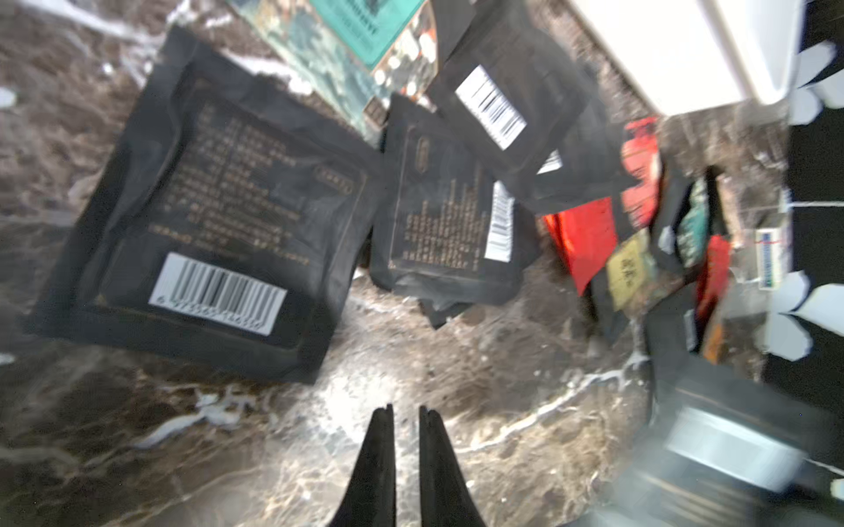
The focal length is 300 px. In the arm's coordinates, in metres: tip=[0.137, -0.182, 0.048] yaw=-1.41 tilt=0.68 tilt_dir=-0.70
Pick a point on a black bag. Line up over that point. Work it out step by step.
Black bag: pixel (206, 266)
Where the gripper would land: (369, 378)
Gap right in the picture ≈ -0.056 m
Gap up in the picture ≈ 0.048 m
Picture right, in the arm's axes = (cos(yaw), sin(yaw)) = (cos(-1.41), sin(-1.41)) = (0.160, -0.987)
Picture up, in the arm's axes = (-sin(yaw), cos(yaw)) = (0.987, 0.160)
Move = gap right · picture right + gap up · picture up = -0.056 · (0.160, -0.987) + 0.048 · (0.987, 0.160) = (0.038, 0.063) m
Goal = tip + move = (0.137, -0.182) + (0.038, 0.063) = (0.175, -0.119) m
Distance to move = √(0.038² + 0.063²) = 0.074 m
Lined up before moving (within 0.02 m)? 0.074 ≥ 0.02, so no
